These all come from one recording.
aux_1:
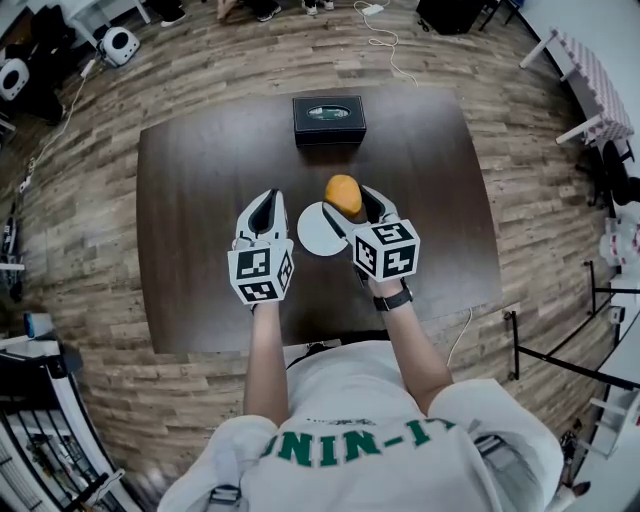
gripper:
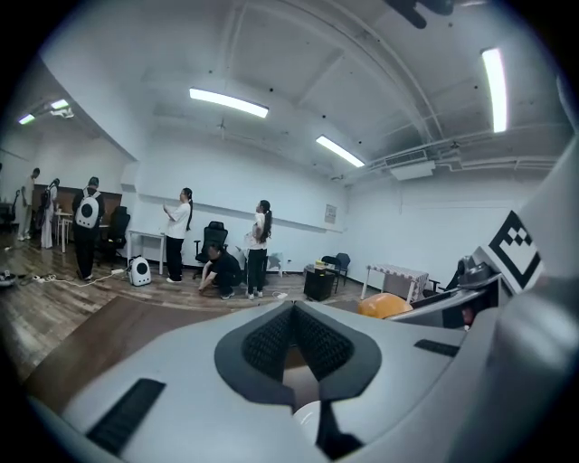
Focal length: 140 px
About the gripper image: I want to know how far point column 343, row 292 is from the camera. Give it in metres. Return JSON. {"result_m": 3.06}
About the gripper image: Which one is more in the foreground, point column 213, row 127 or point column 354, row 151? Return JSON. {"result": "point column 213, row 127"}
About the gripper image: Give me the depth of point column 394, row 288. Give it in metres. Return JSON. {"result_m": 2.90}
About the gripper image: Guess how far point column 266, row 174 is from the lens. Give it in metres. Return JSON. {"result_m": 3.47}
